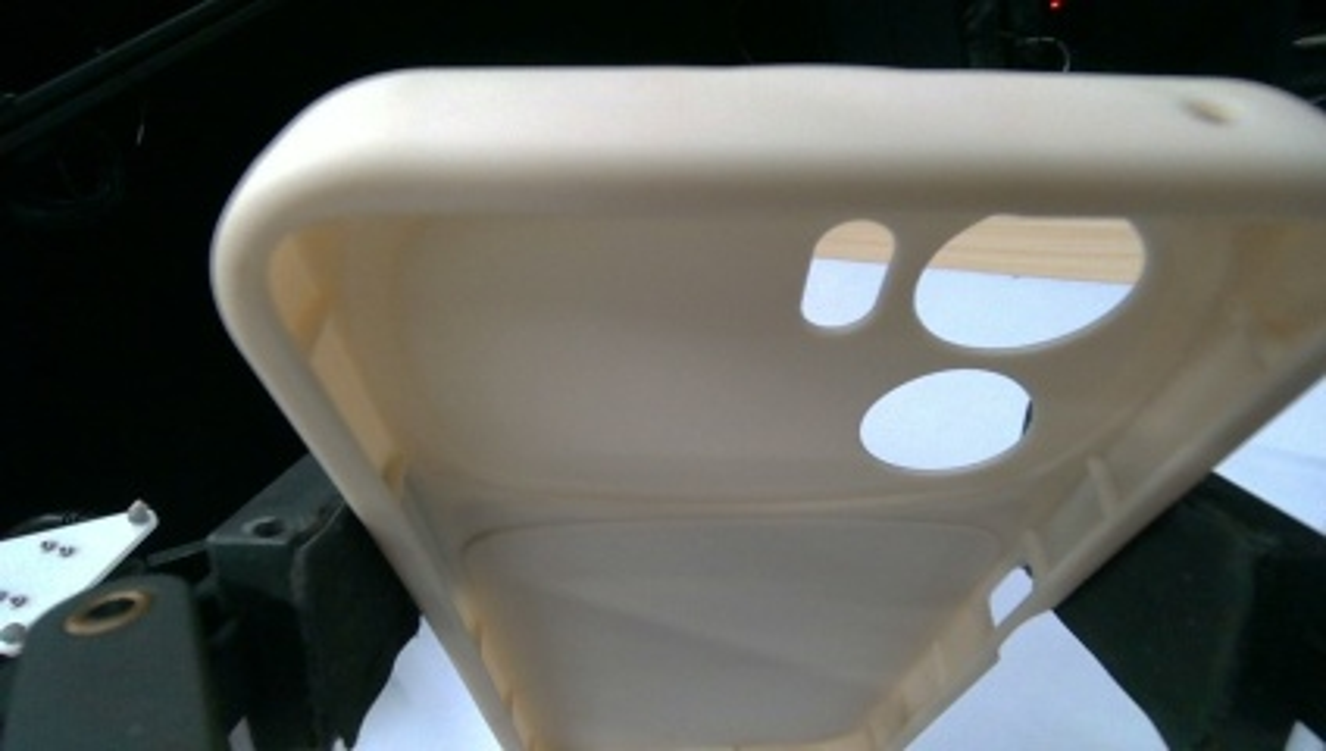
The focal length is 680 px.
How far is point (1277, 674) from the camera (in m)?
0.06
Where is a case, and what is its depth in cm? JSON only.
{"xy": [655, 470], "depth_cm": 7.3}
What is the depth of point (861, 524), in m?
0.08
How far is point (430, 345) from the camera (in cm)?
6.1
